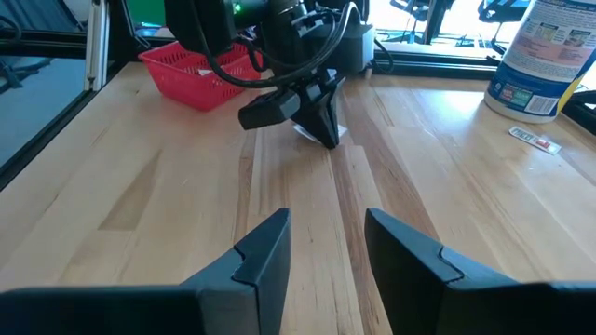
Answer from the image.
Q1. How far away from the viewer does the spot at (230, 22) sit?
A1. The camera's distance to the spot at (230, 22) comes out to 8.8 inches.

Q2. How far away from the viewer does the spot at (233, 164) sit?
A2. The camera's distance to the spot at (233, 164) comes out to 13.1 inches.

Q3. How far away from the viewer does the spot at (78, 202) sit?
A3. The camera's distance to the spot at (78, 202) comes out to 10.8 inches.

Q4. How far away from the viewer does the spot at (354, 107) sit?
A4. The camera's distance to the spot at (354, 107) comes out to 17.8 inches.

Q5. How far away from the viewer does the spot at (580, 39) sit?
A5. The camera's distance to the spot at (580, 39) comes out to 14.7 inches.

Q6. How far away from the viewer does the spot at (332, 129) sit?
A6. The camera's distance to the spot at (332, 129) comes out to 14.2 inches.

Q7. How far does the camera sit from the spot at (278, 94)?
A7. The picture puts the spot at (278, 94) at a depth of 11.7 inches.

